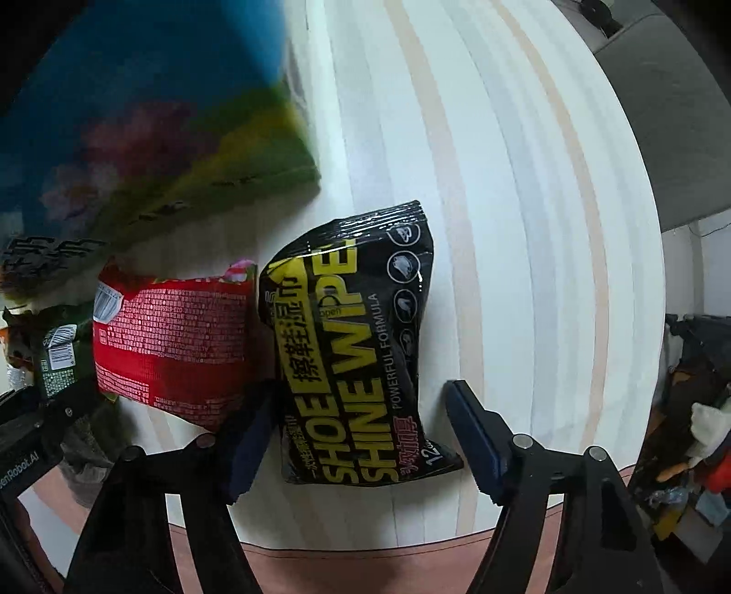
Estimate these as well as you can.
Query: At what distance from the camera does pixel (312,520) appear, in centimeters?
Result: Approx. 11.5cm
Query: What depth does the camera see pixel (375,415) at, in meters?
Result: Approx. 0.081m
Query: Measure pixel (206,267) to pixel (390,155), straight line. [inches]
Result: Approx. 3.4in
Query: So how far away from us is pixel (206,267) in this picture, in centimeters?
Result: Approx. 10.1cm
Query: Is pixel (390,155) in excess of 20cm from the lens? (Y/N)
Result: N
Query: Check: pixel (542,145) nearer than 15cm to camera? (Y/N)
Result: Y
